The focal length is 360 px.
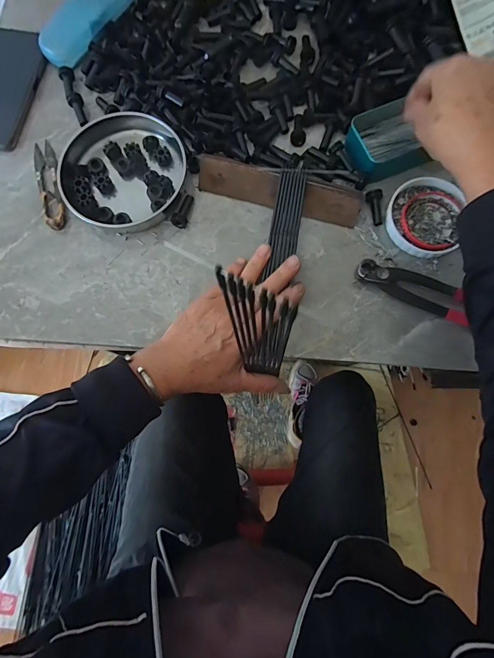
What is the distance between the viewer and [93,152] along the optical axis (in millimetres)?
428

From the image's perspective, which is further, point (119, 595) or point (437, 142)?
point (437, 142)

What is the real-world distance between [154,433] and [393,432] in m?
0.850

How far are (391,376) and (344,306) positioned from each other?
33.62 inches

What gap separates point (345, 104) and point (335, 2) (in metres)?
0.163

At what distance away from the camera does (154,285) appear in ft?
1.299

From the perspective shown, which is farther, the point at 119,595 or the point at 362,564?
the point at 362,564

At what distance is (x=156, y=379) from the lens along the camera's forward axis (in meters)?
0.327

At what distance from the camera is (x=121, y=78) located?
442mm

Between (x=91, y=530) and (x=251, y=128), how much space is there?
1075mm

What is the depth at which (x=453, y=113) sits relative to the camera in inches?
11.63

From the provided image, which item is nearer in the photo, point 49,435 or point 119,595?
point 119,595

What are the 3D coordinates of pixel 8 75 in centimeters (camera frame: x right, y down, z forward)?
(-32.1, -34.2, 48.0)

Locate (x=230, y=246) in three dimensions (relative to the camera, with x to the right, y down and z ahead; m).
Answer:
(-0.018, -0.093, 0.402)

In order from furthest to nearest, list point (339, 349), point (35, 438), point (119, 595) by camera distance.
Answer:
point (339, 349) → point (35, 438) → point (119, 595)

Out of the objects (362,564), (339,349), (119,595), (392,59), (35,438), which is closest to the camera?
(119,595)

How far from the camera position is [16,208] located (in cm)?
42.1

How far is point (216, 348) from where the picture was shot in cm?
33.8

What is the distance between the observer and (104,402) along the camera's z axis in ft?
0.974

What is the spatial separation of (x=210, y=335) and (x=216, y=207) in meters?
0.164

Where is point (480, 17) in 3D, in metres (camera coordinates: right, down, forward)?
(0.295, -0.394, 0.451)

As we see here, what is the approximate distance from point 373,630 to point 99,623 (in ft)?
0.538

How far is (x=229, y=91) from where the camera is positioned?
0.428 m
